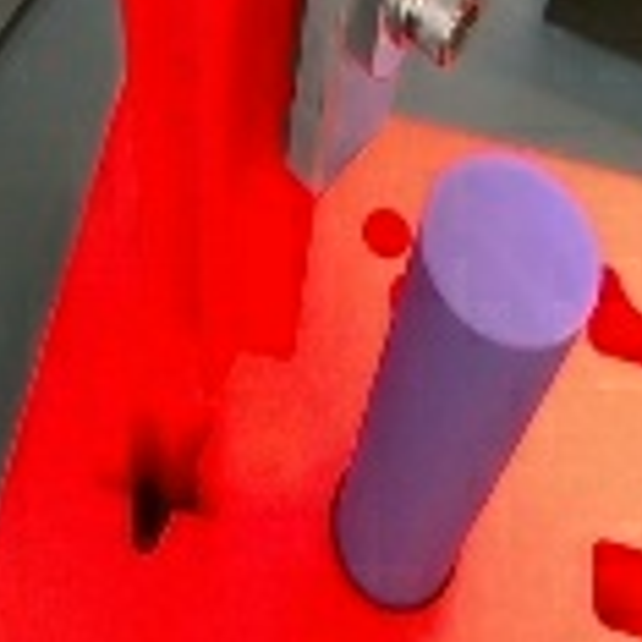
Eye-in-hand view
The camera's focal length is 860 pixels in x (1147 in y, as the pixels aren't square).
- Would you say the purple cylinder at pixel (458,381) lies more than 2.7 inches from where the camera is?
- Yes
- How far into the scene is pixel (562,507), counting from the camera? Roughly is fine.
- Approximately 10 inches
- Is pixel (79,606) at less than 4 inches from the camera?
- No
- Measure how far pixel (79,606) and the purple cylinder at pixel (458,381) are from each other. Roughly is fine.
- Approximately 5 inches
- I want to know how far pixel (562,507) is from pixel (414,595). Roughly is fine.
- Approximately 2 inches
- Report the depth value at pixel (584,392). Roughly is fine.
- Approximately 11 inches
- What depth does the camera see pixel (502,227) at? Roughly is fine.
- Approximately 6 inches
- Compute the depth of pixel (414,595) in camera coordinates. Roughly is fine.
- Approximately 9 inches
